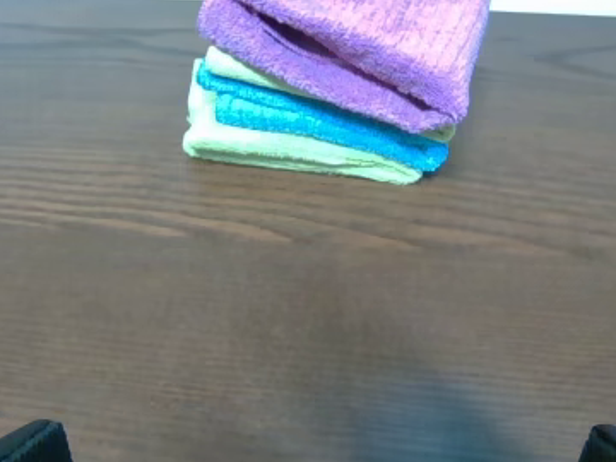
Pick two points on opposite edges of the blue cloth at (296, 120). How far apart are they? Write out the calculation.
Actual span ~ 14.3 cm
Endpoints: (217, 95), (439, 165)
Span in the image = sqrt((439 - 217)**2 + (165 - 95)**2) = 233 px
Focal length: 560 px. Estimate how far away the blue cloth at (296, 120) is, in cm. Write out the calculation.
Depth = focal length * actual span / span in the image = 560 * 14.3 / 233 = 34.4 cm
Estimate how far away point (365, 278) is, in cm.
30.4
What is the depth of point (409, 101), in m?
0.31
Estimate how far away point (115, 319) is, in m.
0.28
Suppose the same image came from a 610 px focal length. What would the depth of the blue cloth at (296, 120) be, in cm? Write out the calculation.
Depth = focal length * actual span / span in the image = 610 * 14.3 / 233 = 37.4 cm
